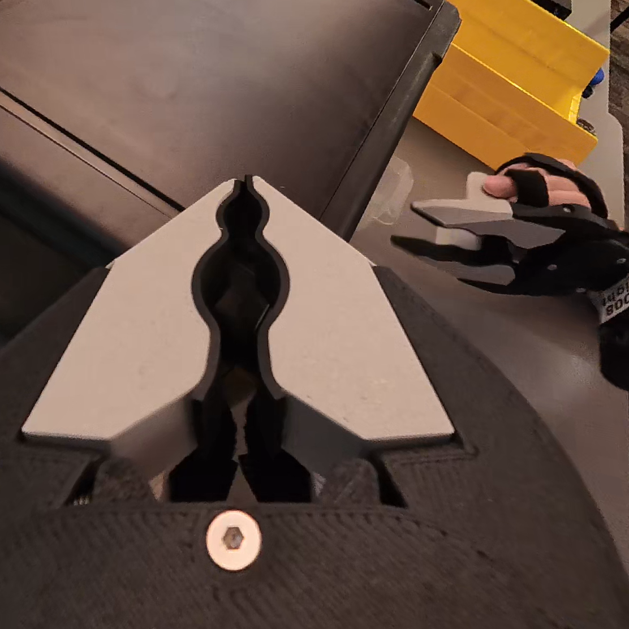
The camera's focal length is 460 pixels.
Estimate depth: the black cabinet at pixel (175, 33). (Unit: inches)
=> ~6.4 inches
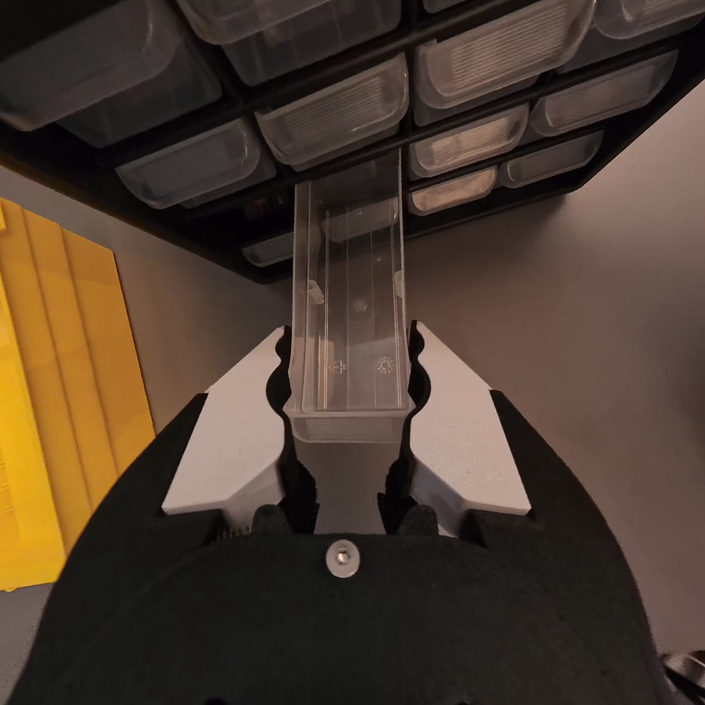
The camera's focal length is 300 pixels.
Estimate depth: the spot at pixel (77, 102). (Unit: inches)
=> ~3.1 inches
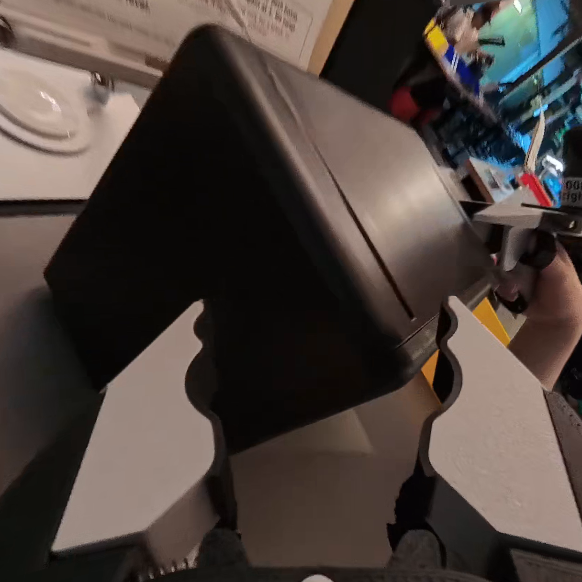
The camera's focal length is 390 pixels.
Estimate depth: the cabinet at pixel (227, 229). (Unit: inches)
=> ~6.9 inches
